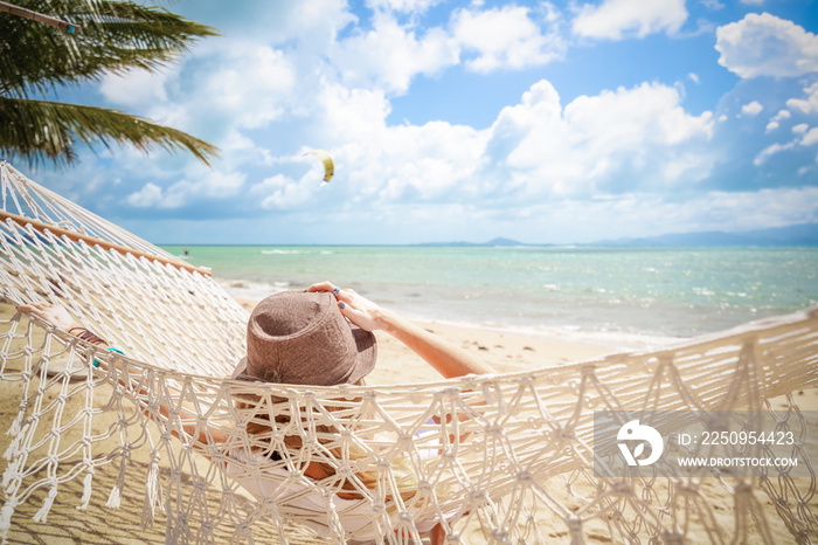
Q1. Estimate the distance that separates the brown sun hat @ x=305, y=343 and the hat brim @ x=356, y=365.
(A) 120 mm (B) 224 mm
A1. A

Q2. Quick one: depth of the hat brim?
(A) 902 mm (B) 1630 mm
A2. A

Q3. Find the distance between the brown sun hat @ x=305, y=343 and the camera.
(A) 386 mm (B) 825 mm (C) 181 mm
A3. B

